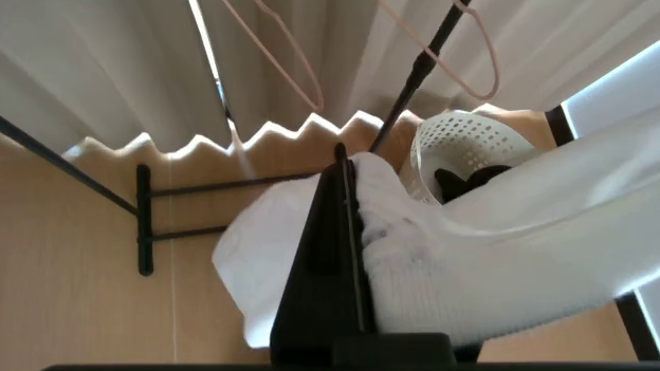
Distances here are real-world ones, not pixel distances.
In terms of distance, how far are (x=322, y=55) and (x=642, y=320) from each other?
150.3 centimetres

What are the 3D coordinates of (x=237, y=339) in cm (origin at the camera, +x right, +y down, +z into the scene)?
(-31.0, 51.8, 114.8)

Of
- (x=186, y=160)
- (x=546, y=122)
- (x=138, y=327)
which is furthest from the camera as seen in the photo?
(x=546, y=122)

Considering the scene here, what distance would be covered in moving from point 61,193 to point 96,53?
2.381ft

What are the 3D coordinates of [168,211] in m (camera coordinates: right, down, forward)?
(-0.585, 0.096, 1.248)

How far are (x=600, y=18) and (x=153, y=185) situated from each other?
1536mm

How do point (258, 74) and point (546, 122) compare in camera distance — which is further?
point (546, 122)

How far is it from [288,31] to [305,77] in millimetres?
246

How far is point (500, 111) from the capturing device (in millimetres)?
1522

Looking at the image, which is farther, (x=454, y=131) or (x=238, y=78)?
(x=454, y=131)

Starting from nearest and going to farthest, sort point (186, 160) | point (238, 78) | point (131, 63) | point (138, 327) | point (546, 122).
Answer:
point (131, 63)
point (238, 78)
point (138, 327)
point (186, 160)
point (546, 122)

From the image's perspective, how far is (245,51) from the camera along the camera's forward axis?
0.891 meters

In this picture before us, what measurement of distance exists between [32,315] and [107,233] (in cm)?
32.4

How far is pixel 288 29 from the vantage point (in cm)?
82.8

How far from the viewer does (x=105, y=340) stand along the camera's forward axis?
110.3cm

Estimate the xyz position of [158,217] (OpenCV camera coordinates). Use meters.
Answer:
(-0.619, 0.115, 1.238)

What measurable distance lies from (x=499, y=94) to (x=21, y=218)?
1813 mm

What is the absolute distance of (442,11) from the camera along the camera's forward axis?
34.85 inches

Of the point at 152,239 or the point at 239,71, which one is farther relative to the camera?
the point at 152,239

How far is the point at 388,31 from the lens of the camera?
3.241ft

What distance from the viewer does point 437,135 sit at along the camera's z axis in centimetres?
128.9

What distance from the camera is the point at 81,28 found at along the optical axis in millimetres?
691

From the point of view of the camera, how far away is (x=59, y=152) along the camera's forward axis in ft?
4.019
